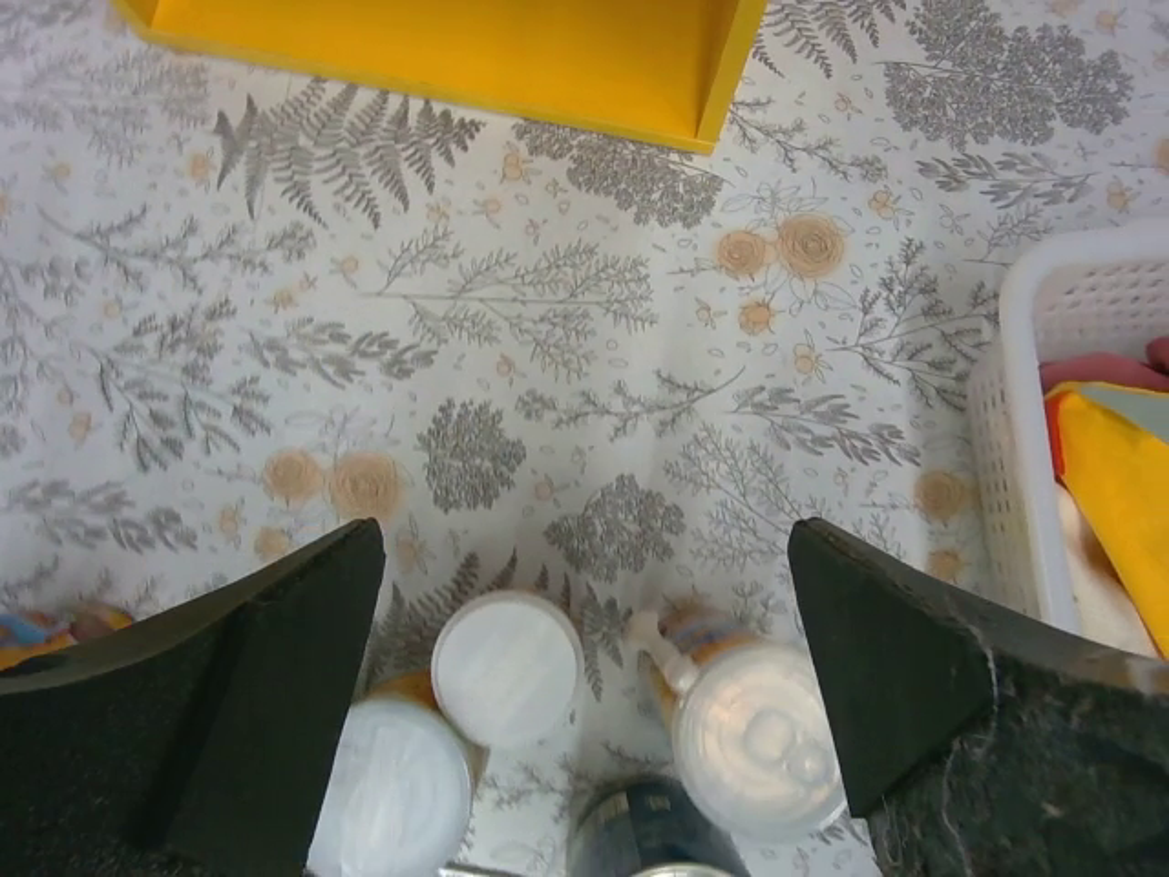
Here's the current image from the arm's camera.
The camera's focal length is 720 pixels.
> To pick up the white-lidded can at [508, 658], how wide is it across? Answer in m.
It measures about 0.064 meters.
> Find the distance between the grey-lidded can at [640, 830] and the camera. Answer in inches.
The depth is 11.9 inches.
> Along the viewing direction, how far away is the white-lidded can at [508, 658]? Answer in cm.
30.7 centimeters, roughly.
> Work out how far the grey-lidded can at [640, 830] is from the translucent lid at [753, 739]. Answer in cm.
Around 9.6 centimeters, point to point.
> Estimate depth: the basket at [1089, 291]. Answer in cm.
I'd estimate 34.1 centimeters.
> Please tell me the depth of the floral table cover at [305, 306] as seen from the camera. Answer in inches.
Close to 15.8 inches.
